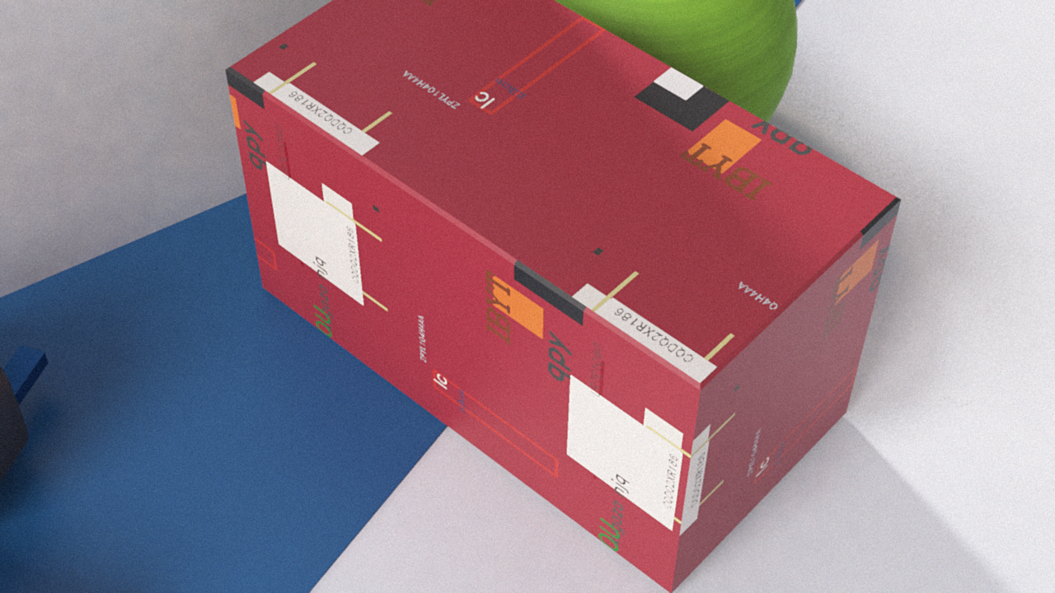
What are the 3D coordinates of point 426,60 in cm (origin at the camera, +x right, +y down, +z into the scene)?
(-2.2, -5.1, 35.2)

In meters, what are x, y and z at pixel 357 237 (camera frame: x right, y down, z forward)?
(-0.037, -0.013, 0.354)

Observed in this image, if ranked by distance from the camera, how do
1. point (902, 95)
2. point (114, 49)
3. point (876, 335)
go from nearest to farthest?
point (114, 49) → point (876, 335) → point (902, 95)

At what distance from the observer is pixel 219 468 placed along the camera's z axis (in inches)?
14.57

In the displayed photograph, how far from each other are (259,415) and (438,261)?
7.2 cm

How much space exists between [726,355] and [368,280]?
9.6 centimetres

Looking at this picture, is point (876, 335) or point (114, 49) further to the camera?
point (876, 335)

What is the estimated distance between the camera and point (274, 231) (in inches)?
14.99

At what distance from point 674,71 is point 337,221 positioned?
7.9cm

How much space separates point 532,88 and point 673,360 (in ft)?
0.255

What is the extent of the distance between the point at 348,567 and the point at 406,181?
8.7 centimetres

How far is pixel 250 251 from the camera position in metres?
0.413

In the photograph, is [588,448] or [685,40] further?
[685,40]

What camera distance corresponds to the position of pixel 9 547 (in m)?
0.356

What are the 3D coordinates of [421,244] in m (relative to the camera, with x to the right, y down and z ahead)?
(-0.022, -0.011, 0.336)

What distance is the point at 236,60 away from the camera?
0.395 meters

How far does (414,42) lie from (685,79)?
5.9cm

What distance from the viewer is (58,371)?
1.273ft

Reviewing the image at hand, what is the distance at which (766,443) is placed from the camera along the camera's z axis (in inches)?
13.56

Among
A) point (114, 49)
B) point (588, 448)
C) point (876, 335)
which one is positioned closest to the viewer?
point (588, 448)

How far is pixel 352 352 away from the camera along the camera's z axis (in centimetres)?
39.0

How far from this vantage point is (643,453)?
323mm

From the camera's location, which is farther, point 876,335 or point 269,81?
point 876,335
